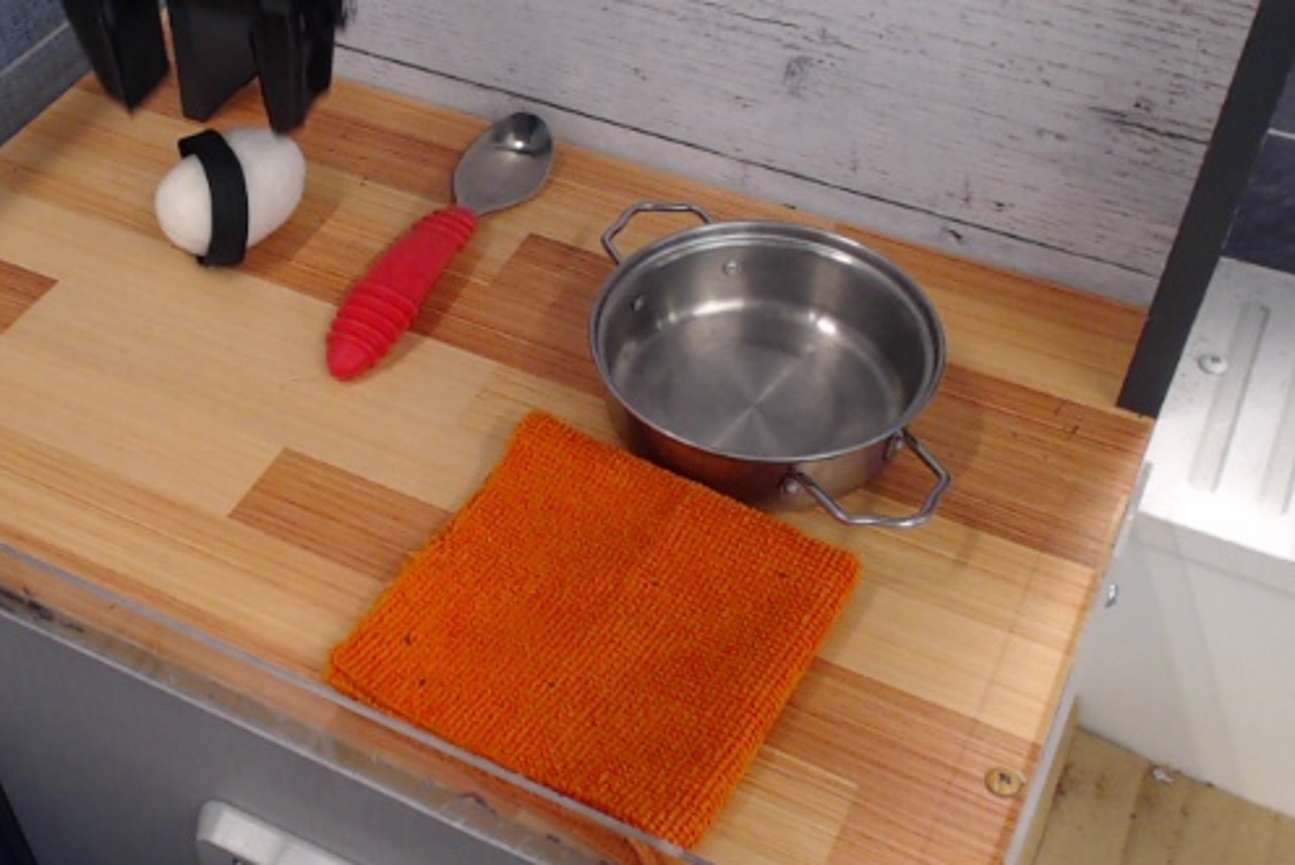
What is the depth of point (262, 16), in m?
0.45
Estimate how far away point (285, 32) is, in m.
0.45
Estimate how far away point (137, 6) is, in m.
0.49
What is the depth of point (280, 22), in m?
0.45
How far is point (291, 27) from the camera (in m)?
0.45
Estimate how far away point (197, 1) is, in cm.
47.0
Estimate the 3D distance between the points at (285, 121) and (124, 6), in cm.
6.2
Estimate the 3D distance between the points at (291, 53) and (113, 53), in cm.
6.4
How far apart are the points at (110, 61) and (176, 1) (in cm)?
3.1
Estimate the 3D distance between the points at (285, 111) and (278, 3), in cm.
3.8
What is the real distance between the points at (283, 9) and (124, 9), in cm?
6.6
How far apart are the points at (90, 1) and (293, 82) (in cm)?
6.6
